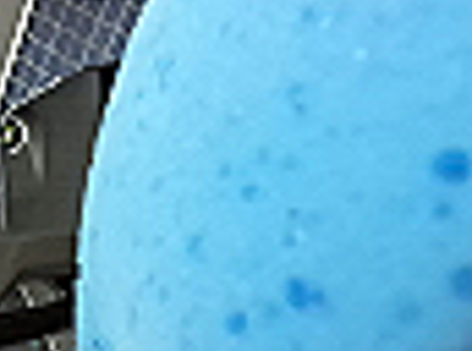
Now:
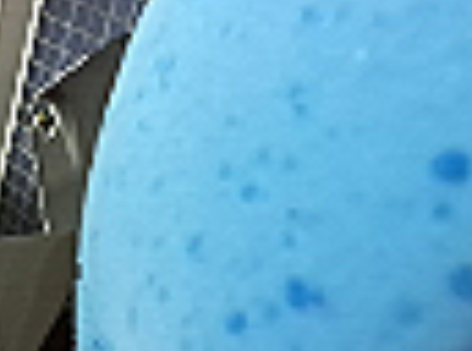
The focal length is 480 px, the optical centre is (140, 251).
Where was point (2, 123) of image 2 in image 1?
out of view
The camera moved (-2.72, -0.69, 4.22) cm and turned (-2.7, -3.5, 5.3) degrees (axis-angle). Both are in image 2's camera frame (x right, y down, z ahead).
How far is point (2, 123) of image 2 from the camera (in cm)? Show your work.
Same point in image 1: out of view, so can't triangulate
Estimated depth ≈ 112.7 cm
